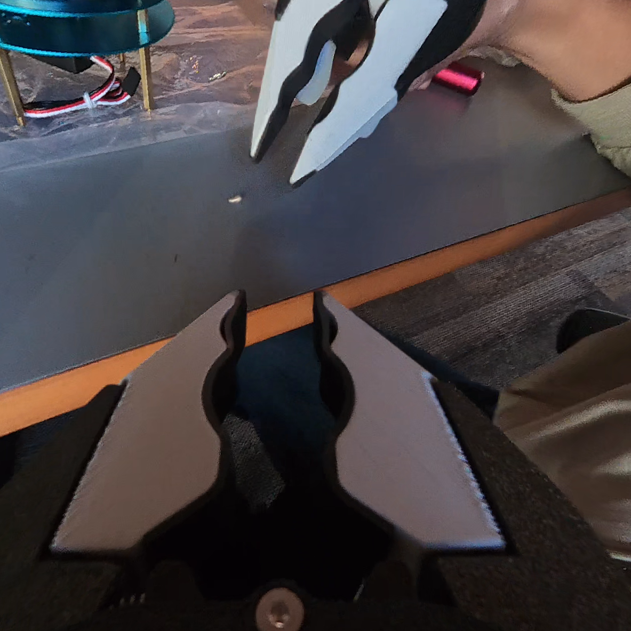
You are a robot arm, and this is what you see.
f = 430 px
**Question:** what depth is point x=166, y=461 at
**Answer:** 7.3 centimetres.

**Question:** what depth is point x=281, y=148 at
**Answer:** 28.2 centimetres.

**Question:** what depth is point x=261, y=320 at
**Answer:** 20.6 centimetres.

**Question:** what depth is point x=168, y=316 at
**Answer:** 18.4 centimetres.

**Question:** what depth is point x=427, y=327 at
**Answer:** 125.9 centimetres.

**Question:** what depth is point x=309, y=401 at
**Answer:** 30.8 centimetres.

**Question:** For this image, determine the depth of point x=87, y=496.
**Answer:** 6.6 centimetres.

**Question:** Between point x=309, y=401 and point x=281, y=148, what's the distance?
**Answer:** 17.3 centimetres.

